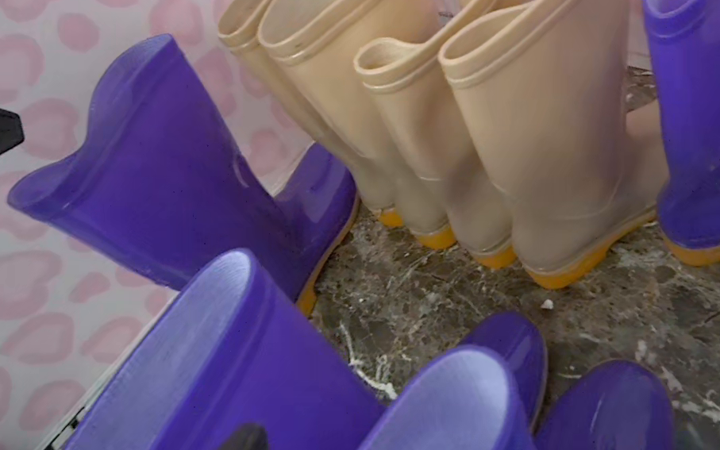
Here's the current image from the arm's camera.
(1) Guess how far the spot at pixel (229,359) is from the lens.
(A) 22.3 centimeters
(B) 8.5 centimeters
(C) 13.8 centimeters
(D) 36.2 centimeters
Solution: A
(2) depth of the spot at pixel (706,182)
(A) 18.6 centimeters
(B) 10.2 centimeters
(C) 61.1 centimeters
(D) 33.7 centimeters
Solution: D
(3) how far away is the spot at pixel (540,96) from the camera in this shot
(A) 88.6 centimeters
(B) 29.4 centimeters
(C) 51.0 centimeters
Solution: B
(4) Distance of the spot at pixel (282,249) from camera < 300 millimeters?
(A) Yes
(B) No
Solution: B
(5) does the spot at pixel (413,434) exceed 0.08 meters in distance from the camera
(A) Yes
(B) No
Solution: A
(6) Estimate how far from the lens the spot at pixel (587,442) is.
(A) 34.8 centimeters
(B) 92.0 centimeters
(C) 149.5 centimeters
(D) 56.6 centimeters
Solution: A
